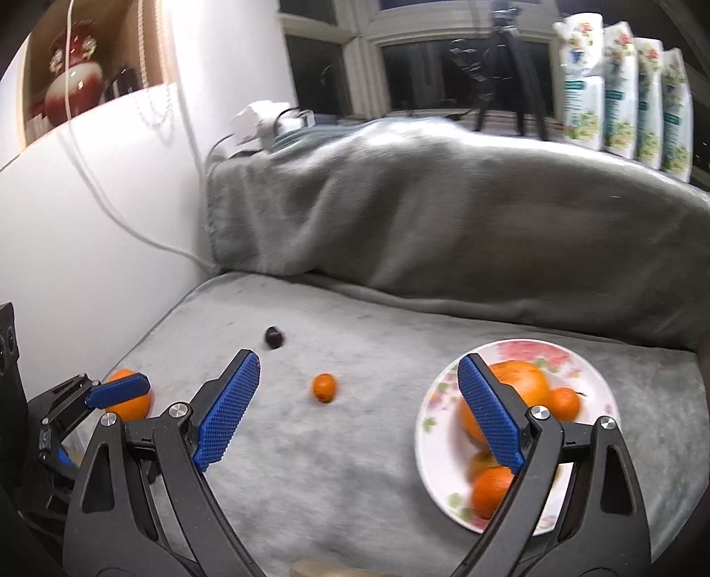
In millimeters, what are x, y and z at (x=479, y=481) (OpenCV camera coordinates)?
(76, 125, 122)

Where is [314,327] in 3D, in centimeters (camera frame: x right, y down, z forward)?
(-5.1, 5.7, 32.8)

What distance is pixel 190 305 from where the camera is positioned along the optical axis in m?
0.41

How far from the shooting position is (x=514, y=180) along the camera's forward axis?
0.20m

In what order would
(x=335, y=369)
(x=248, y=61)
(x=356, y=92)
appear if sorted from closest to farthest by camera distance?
(x=335, y=369), (x=248, y=61), (x=356, y=92)

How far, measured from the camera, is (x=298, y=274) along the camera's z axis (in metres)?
0.41

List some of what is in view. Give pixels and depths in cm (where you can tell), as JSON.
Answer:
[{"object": "grey blanket", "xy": [444, 213], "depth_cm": 24.7}, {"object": "plate", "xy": [428, 426], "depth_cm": 18.0}, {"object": "bigger orange", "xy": [133, 406]}, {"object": "tripod", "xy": [526, 74], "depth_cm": 20.1}, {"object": "cable", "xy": [111, 209]}]

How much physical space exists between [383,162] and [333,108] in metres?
0.78

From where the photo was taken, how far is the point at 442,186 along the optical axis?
0.24 meters

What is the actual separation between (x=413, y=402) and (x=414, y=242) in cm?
16.3

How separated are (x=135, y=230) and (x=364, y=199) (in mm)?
373

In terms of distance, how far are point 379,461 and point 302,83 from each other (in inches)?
37.81

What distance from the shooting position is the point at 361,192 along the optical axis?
10.98 inches

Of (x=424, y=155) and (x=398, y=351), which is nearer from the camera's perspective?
(x=424, y=155)

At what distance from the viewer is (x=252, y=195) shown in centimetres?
37.0

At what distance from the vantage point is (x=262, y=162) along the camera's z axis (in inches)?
12.42

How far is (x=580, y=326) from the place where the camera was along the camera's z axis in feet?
0.77

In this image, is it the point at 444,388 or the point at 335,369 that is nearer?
the point at 444,388
